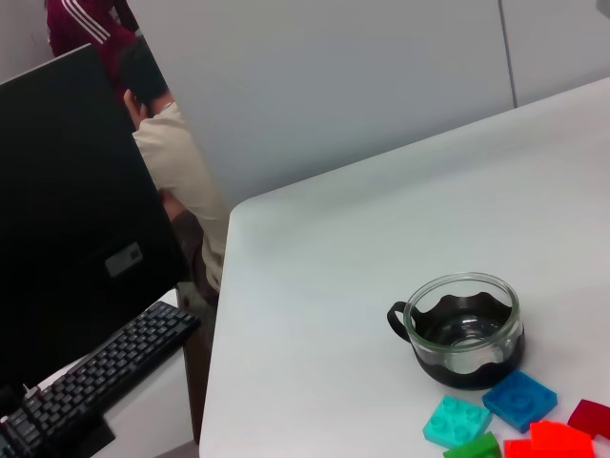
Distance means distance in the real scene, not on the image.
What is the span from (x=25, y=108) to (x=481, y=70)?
1.685 feet

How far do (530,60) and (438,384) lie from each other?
0.448 m

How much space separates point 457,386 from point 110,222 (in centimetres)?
51.2

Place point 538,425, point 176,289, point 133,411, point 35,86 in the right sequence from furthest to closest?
point 176,289, point 133,411, point 35,86, point 538,425

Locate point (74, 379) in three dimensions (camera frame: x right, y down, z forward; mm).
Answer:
(-341, 212, 842)

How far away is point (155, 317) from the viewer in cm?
90.4

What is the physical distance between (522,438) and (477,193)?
0.281 metres

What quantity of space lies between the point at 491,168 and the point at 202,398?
19.14 inches

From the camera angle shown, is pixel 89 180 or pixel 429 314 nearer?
pixel 429 314

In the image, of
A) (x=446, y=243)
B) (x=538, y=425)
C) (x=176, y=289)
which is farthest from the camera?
(x=176, y=289)

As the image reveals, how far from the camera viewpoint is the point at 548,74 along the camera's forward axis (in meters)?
0.691

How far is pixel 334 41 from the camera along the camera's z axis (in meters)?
0.661

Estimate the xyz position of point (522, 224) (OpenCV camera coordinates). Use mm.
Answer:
(185, -7, 508)

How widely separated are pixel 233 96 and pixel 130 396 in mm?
438

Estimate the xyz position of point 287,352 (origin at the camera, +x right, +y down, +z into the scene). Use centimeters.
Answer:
(-1.9, 9.9, 47.8)

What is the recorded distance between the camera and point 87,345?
78.4 cm

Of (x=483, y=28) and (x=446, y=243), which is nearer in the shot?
(x=446, y=243)

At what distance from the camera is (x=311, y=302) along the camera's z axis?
1.706 ft

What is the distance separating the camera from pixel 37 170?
2.145 ft

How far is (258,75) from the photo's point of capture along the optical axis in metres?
0.682

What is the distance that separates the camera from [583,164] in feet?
1.809

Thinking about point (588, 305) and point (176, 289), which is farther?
point (176, 289)

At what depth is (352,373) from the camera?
1.425 ft
